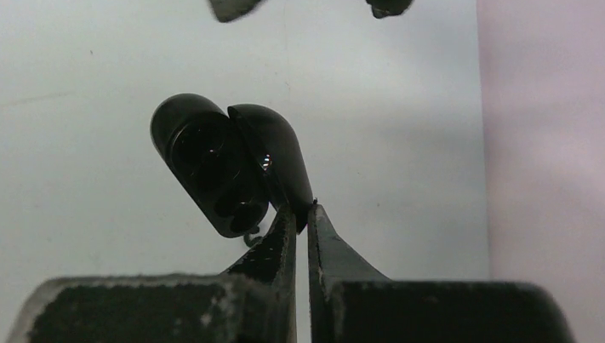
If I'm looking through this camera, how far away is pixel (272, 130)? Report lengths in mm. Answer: 124 mm
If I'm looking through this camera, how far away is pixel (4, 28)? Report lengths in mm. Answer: 338 mm
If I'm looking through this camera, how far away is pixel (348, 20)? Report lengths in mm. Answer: 533 mm
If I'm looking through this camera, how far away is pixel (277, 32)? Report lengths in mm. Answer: 475 mm
